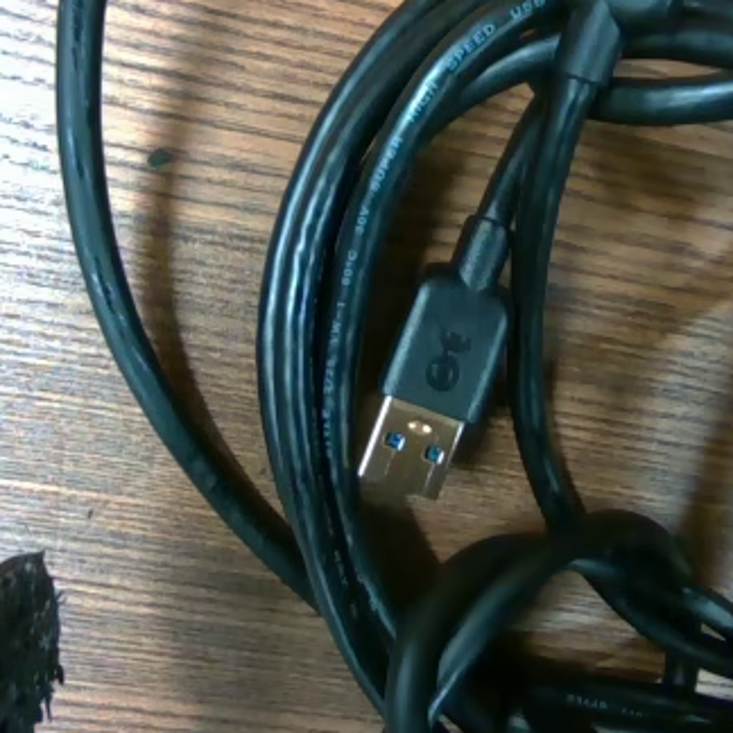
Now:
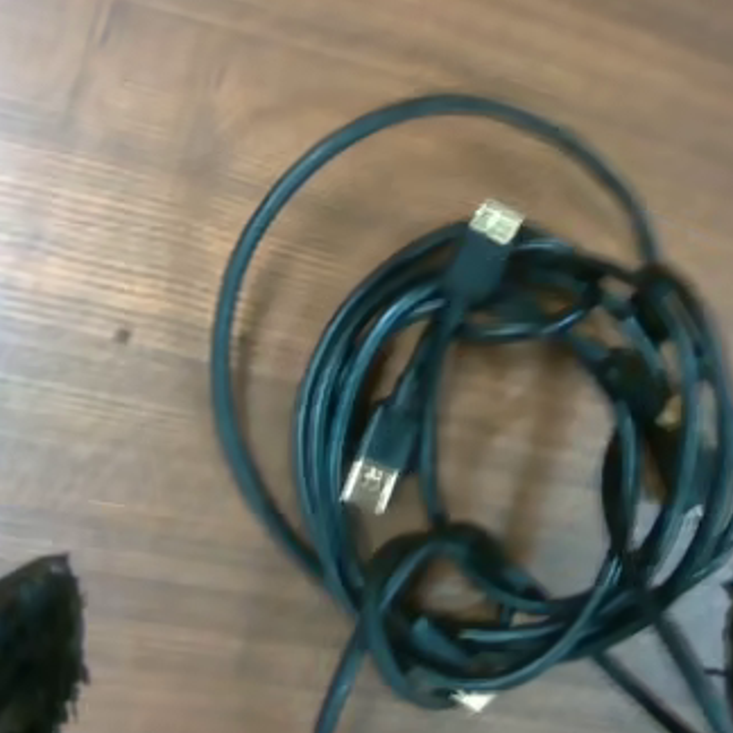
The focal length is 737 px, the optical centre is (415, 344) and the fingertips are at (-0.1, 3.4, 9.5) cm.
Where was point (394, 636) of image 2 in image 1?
out of view
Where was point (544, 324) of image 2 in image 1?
out of view
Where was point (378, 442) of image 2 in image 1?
[426, 355]
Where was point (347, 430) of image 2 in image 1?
[358, 335]
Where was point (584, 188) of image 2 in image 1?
out of view
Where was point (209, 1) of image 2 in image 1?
out of view
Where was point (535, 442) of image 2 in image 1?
out of view
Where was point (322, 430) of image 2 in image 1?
[306, 337]
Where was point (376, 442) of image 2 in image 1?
[421, 356]
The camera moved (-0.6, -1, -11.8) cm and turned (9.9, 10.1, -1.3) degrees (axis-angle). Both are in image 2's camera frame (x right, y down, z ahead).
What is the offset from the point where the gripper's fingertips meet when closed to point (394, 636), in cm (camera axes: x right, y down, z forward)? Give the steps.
In image 1: out of view, so can't triangulate
Estimated depth ≈ 20.7 cm
Right of the camera = (x − centre x) × depth ÷ focal length = (394 − 415) × 20.7 ÷ 737 = -0.6 cm
Down from the camera = (y − centre y) × depth ÷ focal length = (636 − 344) × 20.7 ÷ 737 = 8.2 cm
From the fingertips = (right, down, depth) − fingertips = (-0.6, 8.2, 20.7) − (-0.1, 3.4, 9.5) = (-0.5, 4.8, 11.2) cm
Between the fingers? no
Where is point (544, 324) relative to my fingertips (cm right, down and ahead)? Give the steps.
In image 1: out of view, so can't triangulate
Estimated depth ≈ 21.7 cm
Right of the camera = (x − centre x) × depth ÷ focal length = (544 − 415) × 21.7 ÷ 737 = 3.8 cm
Down from the camera = (y − centre y) × depth ÷ focal length = (324 − 344) × 21.7 ÷ 737 = -0.6 cm
From the fingertips = (right, down, depth) − fingertips = (3.8, -0.6, 21.7) − (-0.1, 3.4, 9.5) = (3.9, -4.0, 12.2) cm
Between the fingers? no
